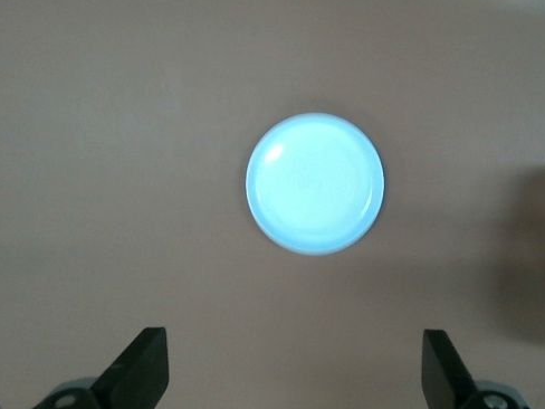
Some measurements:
<question>Judging by the image, how wide do you think the light blue plate is (cm)?</question>
<answer>18.7 cm or so.</answer>
